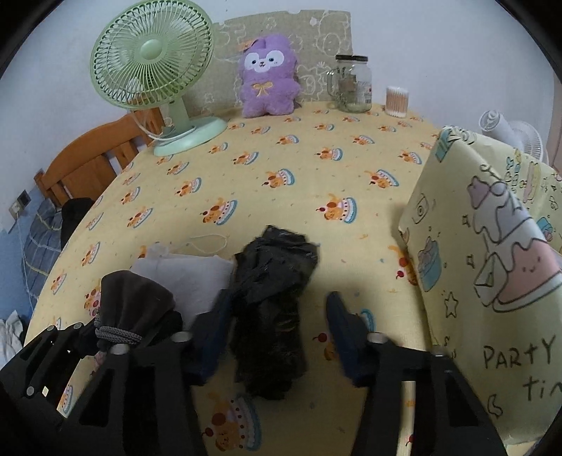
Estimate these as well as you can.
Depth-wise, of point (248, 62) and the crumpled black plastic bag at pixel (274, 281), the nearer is the crumpled black plastic bag at pixel (274, 281).
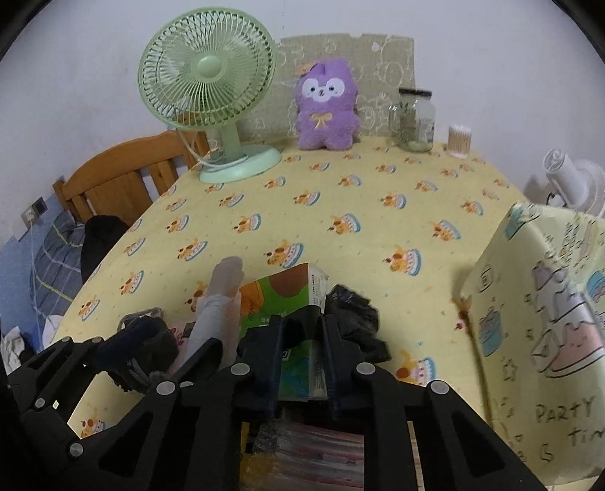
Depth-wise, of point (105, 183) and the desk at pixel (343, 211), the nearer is the desk at pixel (343, 211).
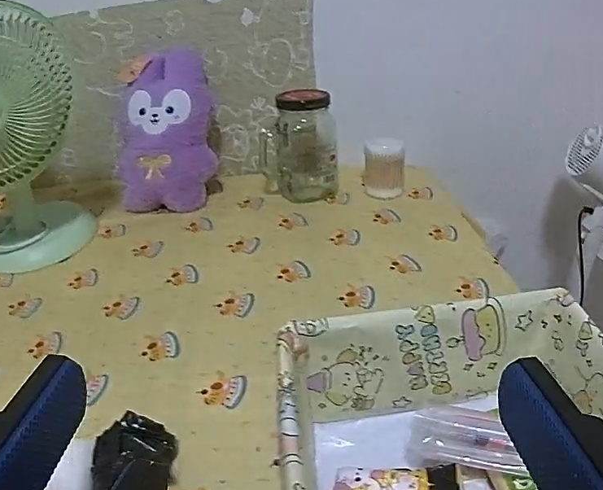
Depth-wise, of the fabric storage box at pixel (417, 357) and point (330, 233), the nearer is the fabric storage box at pixel (417, 357).
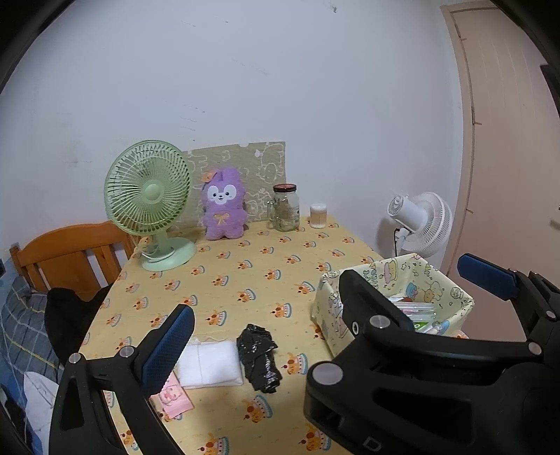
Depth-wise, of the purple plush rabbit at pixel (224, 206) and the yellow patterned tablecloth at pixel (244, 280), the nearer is the yellow patterned tablecloth.
